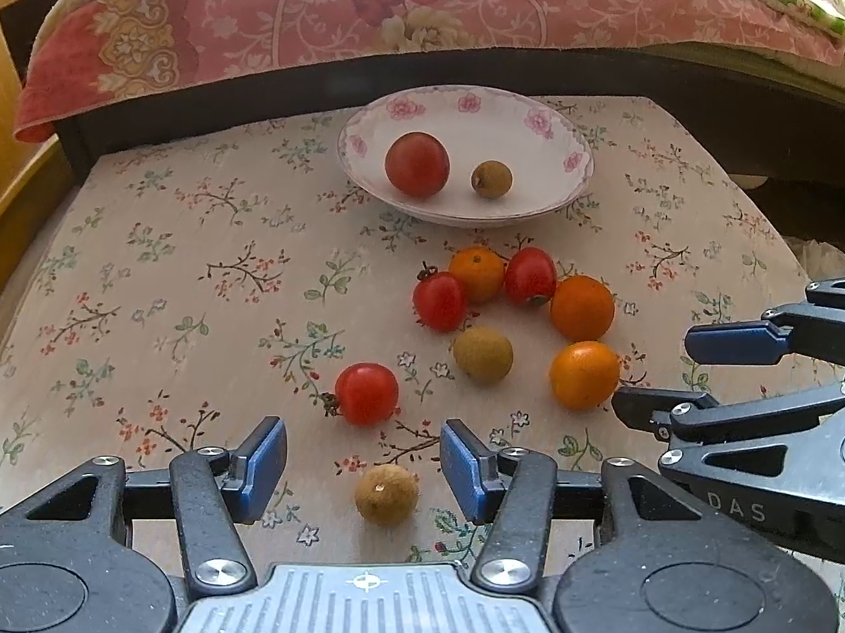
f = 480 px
To get the orange near x=584, y=374 more centred, should the arm rotate the camera a bit left?
no
Someone meant to say 'the right one' of the orange near x=584, y=374 and the red tomato near x=417, y=164, as the camera sees them, but said 'the left one' by mistake. Which did they intend, the orange near x=584, y=374 or the red tomato near x=417, y=164?
the orange
If a grayscale depth render shows close things white and distant things black, which would be blacker, the brown longan or the cherry tomato near x=367, y=392?
the brown longan
